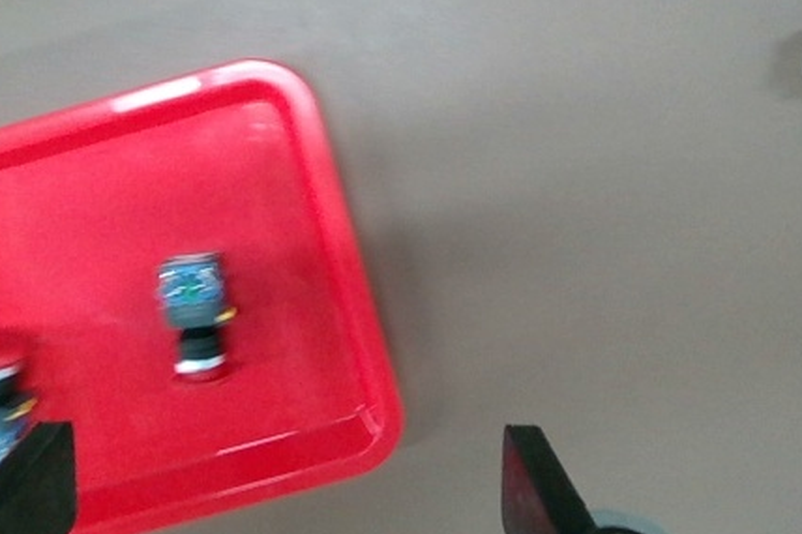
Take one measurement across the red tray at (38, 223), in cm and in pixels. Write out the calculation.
Real size: about 26.0 cm
Edge pixels: (25, 122), (139, 530)
Apparent size = sqrt((139 - 25)^2 + (530 - 122)^2) = 424 px
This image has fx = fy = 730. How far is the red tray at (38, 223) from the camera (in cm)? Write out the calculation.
Depth = focal length * real size / apparent size = 730 * 26.0 / 424 = 44.8 cm
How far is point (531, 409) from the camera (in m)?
0.47
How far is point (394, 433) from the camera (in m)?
0.45
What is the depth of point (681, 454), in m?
0.48
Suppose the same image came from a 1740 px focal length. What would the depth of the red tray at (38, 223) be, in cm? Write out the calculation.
Depth = focal length * real size / apparent size = 1740 * 26.0 / 424 = 106.7 cm
